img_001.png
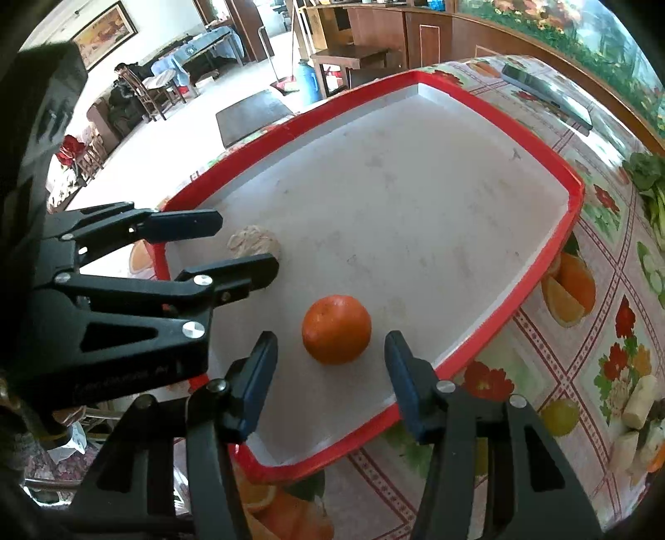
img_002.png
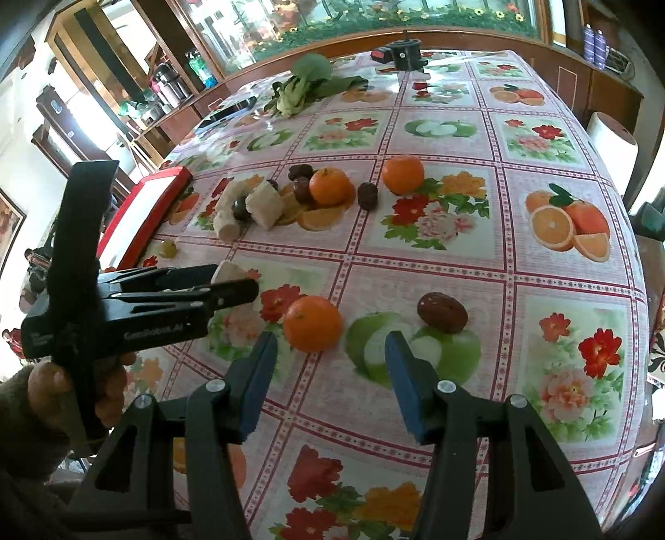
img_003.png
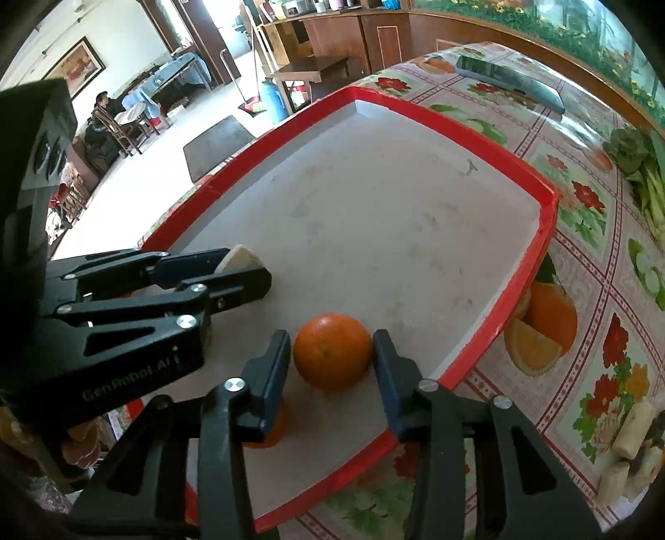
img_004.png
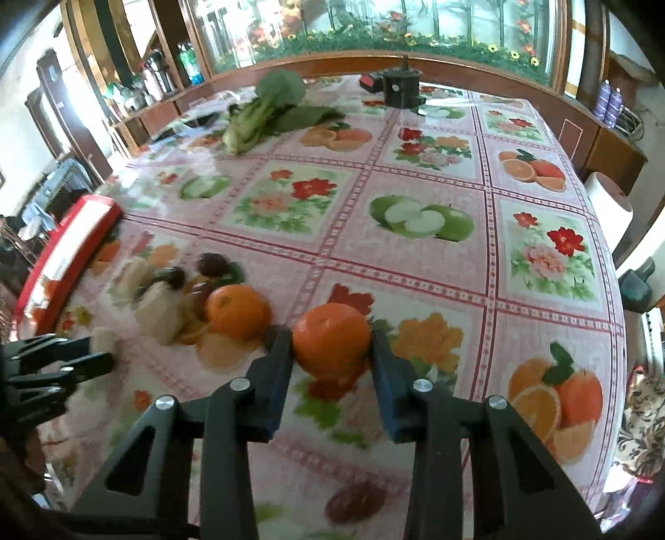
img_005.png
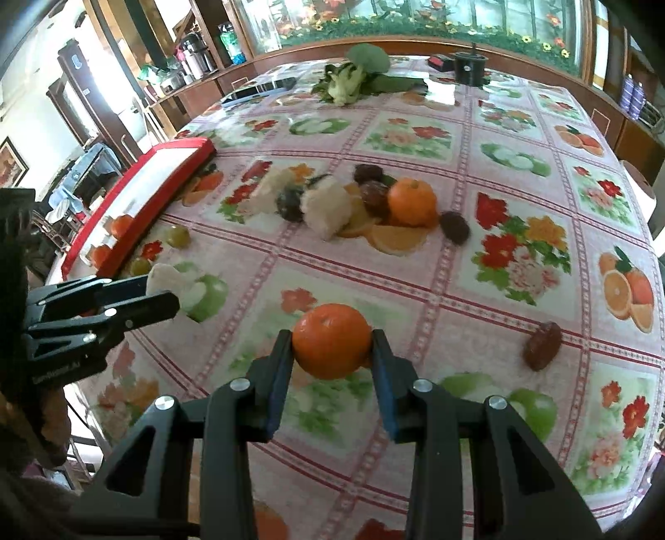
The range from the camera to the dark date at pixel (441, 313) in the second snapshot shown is 135mm.
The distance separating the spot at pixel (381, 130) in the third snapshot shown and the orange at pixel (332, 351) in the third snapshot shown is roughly 184mm.
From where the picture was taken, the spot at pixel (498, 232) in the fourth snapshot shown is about 168mm away.
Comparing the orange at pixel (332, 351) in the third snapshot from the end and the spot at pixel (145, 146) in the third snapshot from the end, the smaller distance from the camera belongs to the orange at pixel (332, 351) in the third snapshot from the end.
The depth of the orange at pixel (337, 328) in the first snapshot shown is 108mm.
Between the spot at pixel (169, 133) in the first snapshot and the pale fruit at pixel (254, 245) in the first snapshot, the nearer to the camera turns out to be the pale fruit at pixel (254, 245) in the first snapshot.
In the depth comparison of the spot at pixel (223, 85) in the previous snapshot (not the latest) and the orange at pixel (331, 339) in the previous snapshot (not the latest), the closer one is the orange at pixel (331, 339) in the previous snapshot (not the latest).
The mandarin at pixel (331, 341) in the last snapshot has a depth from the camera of 98mm.
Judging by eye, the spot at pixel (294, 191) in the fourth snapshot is 227mm from the camera.
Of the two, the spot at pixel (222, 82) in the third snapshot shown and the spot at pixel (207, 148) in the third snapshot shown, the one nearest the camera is the spot at pixel (207, 148) in the third snapshot shown.
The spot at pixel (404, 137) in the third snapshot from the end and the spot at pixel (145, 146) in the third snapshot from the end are 3482mm apart.
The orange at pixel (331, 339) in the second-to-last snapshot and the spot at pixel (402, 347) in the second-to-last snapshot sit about 59mm from each other.
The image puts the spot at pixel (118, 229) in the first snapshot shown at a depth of 103mm.
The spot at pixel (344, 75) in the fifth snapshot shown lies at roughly 296mm from the camera.
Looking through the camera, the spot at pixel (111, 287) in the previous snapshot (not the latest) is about 202mm away.
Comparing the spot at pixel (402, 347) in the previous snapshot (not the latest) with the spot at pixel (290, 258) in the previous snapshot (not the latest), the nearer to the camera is the spot at pixel (402, 347) in the previous snapshot (not the latest).
